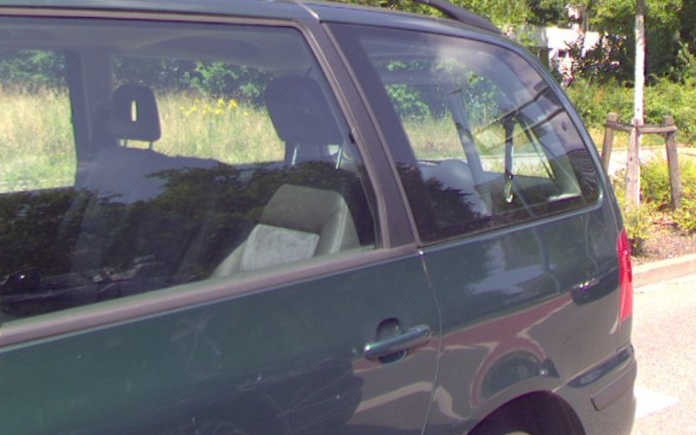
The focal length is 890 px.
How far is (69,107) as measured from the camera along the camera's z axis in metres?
1.60

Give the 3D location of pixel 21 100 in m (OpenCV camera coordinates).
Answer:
(-0.62, -0.21, 1.68)

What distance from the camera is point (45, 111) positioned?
5.31 feet

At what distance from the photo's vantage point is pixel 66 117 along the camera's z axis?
5.44ft

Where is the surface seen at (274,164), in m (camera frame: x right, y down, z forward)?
(-0.31, -0.21, 3.70)

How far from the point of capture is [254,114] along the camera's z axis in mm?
1892

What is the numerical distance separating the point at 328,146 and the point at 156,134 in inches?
41.0

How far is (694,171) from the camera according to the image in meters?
9.96

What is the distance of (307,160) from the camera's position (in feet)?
12.4

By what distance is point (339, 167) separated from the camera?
367 cm

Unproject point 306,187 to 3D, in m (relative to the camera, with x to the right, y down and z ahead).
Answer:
(-0.18, -0.13, 3.72)

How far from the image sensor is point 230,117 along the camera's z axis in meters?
1.84

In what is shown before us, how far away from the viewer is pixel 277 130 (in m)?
2.03
